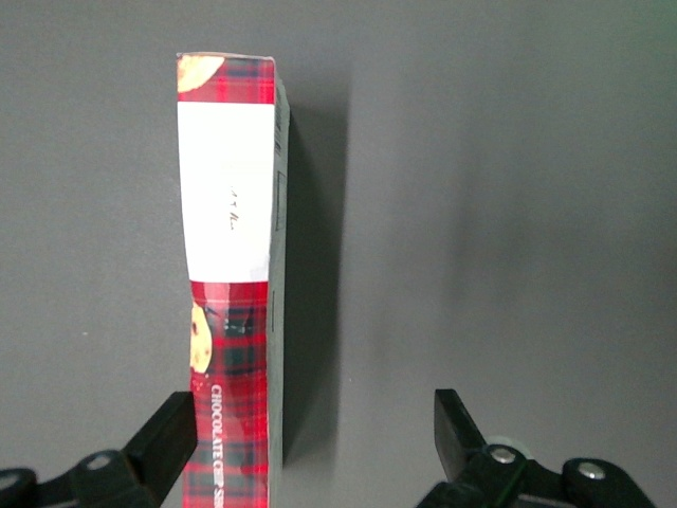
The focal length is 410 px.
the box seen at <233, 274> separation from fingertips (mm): 57
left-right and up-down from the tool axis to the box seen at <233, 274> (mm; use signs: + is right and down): [-32, -45]
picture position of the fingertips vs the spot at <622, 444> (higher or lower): higher
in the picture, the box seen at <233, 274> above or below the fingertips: above
